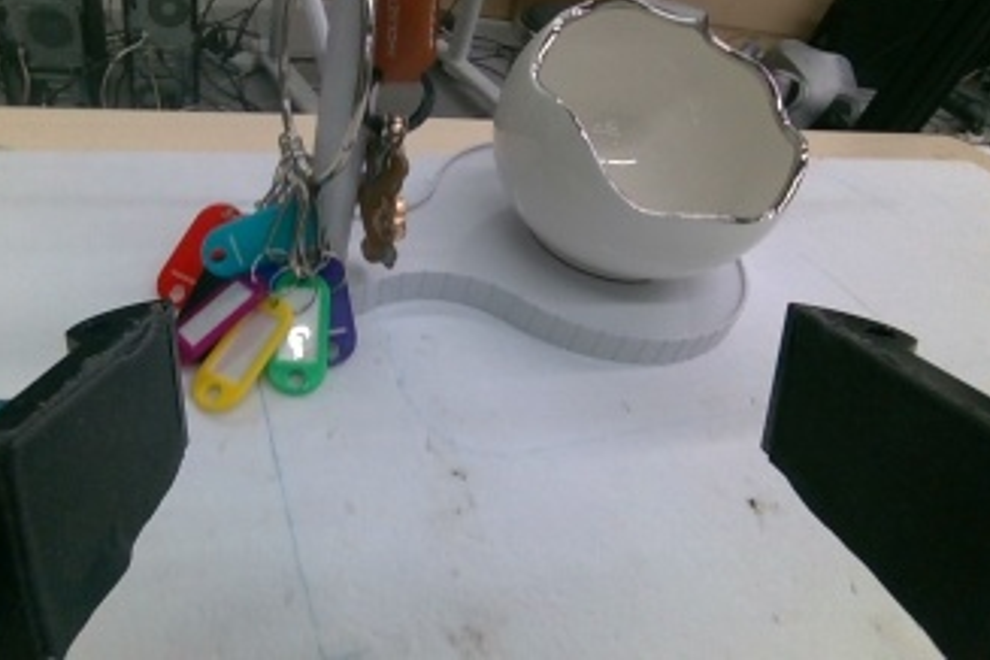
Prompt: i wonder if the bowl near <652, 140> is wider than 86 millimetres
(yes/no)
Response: yes

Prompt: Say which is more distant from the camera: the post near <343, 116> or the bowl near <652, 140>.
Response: The farther one is the bowl.

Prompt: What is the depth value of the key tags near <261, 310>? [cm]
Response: Somewhere near 24.2 centimetres.

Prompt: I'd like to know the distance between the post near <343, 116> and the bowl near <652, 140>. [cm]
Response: 18.8 centimetres or so.

